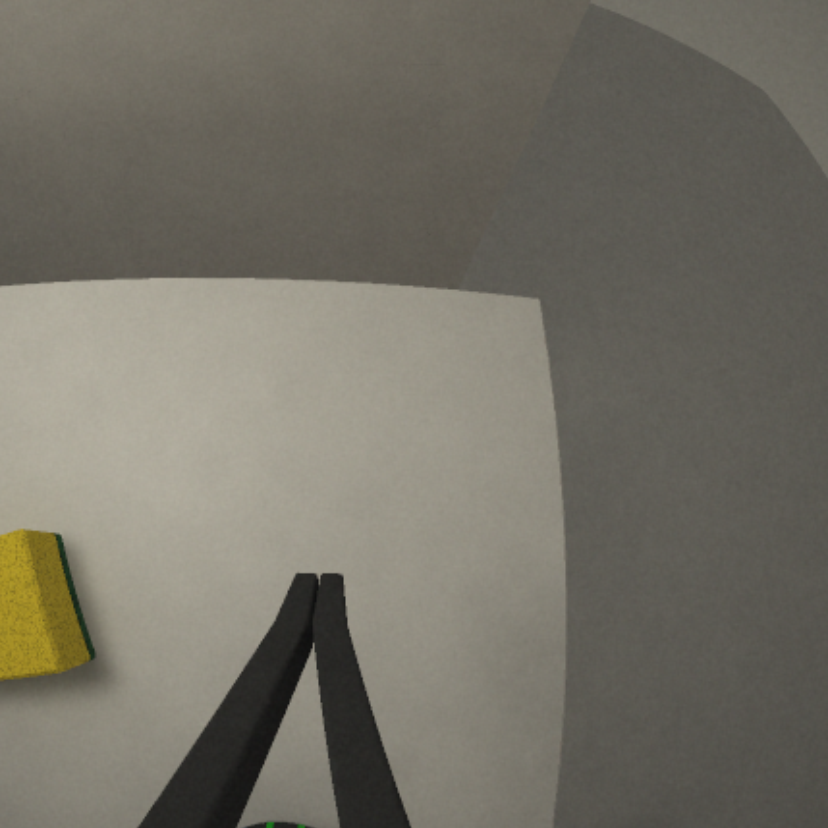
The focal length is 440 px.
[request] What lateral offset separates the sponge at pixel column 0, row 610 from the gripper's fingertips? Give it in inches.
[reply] left 7.0
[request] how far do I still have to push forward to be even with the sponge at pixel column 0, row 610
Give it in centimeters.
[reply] 3.1
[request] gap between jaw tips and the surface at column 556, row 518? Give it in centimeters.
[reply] 17.5
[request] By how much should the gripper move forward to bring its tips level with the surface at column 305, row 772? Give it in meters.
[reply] 0.033
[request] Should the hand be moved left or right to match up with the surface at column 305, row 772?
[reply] left
